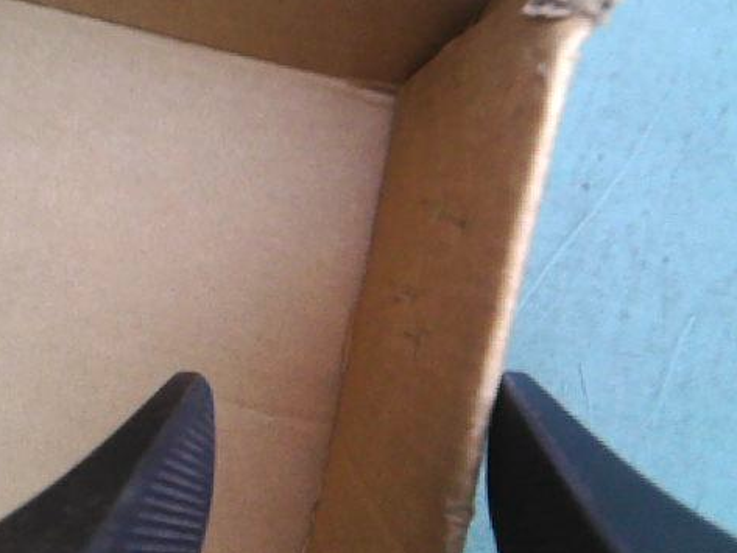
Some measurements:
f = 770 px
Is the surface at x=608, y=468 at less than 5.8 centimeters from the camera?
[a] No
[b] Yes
[a] No
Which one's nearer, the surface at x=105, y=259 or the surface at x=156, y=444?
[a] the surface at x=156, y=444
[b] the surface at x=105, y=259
[a] the surface at x=156, y=444
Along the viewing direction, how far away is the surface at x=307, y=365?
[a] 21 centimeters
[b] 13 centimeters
[a] 21 centimeters
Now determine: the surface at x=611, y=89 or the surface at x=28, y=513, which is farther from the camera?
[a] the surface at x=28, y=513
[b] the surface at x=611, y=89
[b] the surface at x=611, y=89
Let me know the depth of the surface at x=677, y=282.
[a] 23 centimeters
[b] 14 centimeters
[a] 23 centimeters
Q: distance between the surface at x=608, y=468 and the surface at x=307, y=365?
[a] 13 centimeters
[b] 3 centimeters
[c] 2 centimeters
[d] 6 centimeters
[a] 13 centimeters
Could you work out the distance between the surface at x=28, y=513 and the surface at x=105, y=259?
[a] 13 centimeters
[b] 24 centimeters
[a] 13 centimeters
